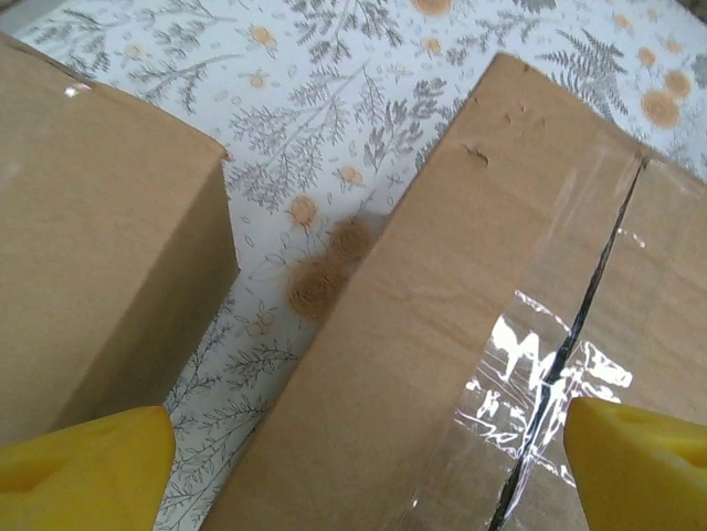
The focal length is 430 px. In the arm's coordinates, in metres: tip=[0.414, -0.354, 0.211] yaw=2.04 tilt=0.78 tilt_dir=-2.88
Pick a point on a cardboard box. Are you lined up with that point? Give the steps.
Cardboard box: at (118, 268)
Going straight down, the gripper lands at: (347, 420)
Offset right in the picture ≈ -0.063 m
Offset up in the picture ≈ 0.040 m
Picture right, in the arm's axes = (cos(yaw), sin(yaw)) = (cos(2.04), sin(2.04)) = (-0.452, 0.892)
Picture up, in the arm's axes = (-sin(yaw), cos(yaw)) = (-0.892, -0.452)
Move = offset right * picture right + offset up * picture up = -0.063 * (-0.452, 0.892) + 0.040 * (-0.892, -0.452) = (-0.007, -0.074) m
New position = tip + move = (0.414, -0.354) + (-0.007, -0.074) = (0.407, -0.428) m
Distance to move = sqrt((-0.007)^2 + (-0.074)^2) = 0.074 m
Lined up (within 0.02 m)? 0.074 >= 0.02, so no
